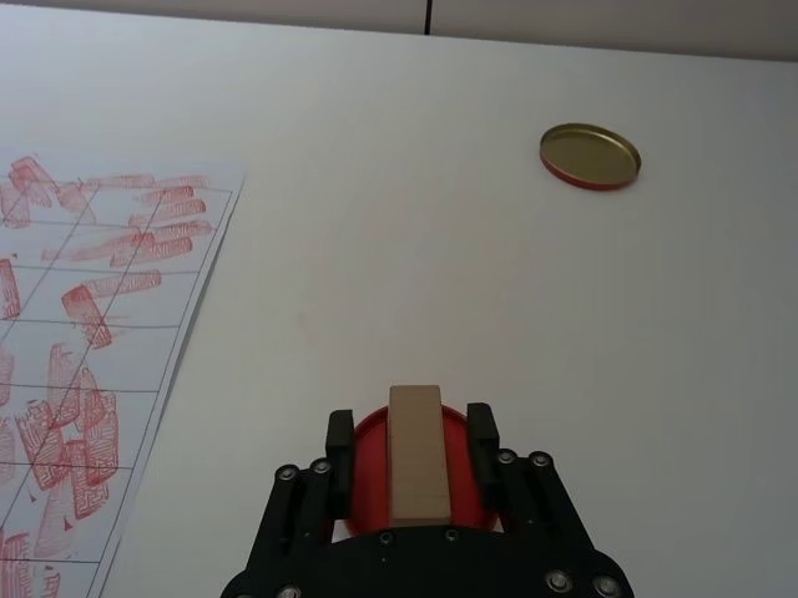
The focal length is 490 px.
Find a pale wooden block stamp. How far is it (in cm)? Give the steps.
Location: (414, 467)
Opposite edges: (389, 456), (445, 454)
Apparent size = √((445 - 389)² + (456 - 454)²) = 56 px
Real size ≈ 1.6 cm
Distance from the camera = focal length · real size / apparent size = 490 · 1.6 / 56 = 14.0 cm
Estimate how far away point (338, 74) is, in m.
0.379
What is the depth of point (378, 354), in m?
0.251
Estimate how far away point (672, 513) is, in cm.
21.0
